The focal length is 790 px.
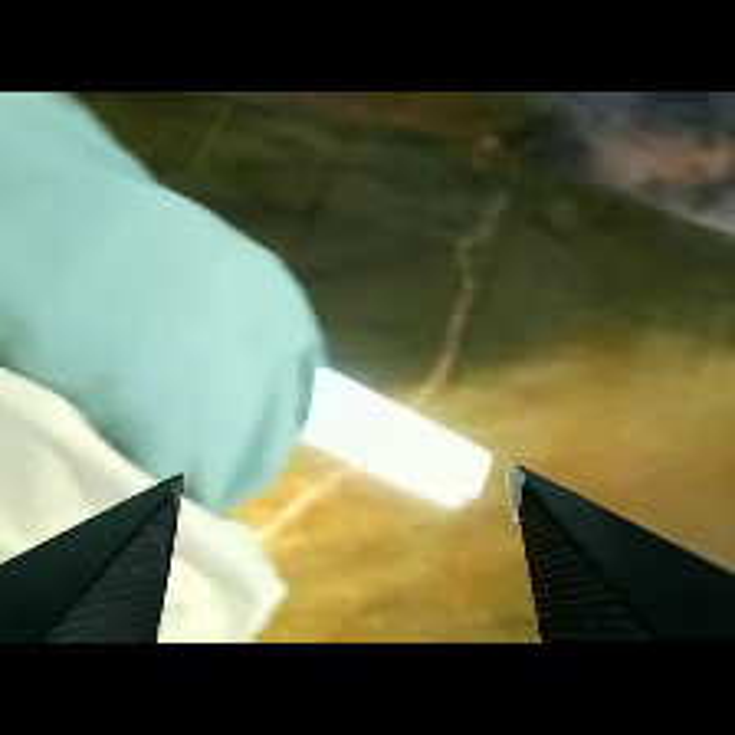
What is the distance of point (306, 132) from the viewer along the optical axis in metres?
0.46

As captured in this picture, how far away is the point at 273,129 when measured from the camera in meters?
0.45
